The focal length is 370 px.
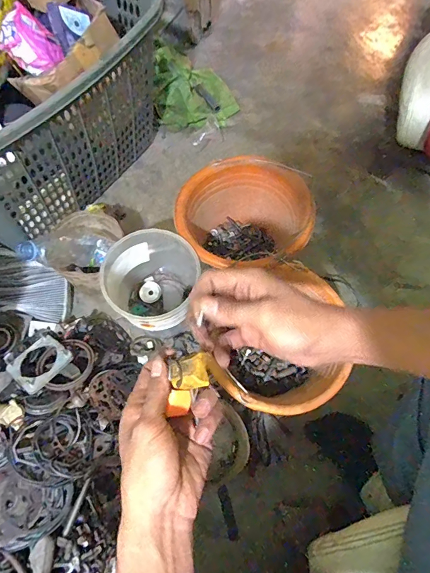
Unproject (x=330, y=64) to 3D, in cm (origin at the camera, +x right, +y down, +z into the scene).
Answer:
(33.8, -65.3, 107.9)

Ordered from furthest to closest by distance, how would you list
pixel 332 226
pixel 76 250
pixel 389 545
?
1. pixel 332 226
2. pixel 76 250
3. pixel 389 545

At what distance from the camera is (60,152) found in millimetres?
640

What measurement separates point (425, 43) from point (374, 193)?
310 mm

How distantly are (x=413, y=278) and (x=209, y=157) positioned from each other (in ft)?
1.845

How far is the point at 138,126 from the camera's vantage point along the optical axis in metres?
0.827

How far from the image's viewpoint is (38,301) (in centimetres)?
75.4

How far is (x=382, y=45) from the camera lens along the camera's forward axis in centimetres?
109.9

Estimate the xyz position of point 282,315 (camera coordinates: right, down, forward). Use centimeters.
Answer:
(5.5, 2.3, 29.7)

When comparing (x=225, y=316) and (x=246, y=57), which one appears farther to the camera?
(x=246, y=57)

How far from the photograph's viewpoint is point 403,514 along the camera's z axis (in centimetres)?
45.8

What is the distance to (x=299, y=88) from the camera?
103.7cm

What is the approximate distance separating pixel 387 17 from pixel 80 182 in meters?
1.085

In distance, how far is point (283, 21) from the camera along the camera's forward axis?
1134 mm

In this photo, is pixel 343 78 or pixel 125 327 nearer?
pixel 125 327

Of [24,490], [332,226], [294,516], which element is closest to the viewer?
[24,490]

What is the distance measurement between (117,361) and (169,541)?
43.5 cm

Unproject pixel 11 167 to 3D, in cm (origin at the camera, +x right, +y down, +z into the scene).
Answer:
(-32.1, -18.8, 58.1)

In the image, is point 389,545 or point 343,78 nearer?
point 389,545

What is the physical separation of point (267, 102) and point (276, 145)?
0.140 metres

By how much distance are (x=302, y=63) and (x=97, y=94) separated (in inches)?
27.75

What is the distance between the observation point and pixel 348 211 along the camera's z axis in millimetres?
875

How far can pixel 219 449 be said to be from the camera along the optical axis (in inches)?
26.46
